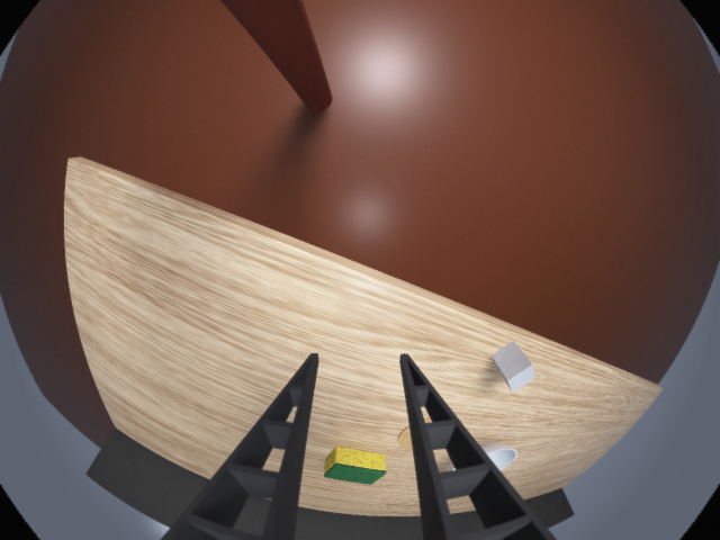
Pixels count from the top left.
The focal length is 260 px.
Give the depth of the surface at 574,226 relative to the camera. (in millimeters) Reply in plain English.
Roughly 854 millimeters.
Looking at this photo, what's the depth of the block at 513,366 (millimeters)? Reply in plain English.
253 millimeters or so.
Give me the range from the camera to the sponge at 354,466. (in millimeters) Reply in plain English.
Estimated at 325 millimeters.
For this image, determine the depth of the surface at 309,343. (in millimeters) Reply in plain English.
Around 274 millimeters.
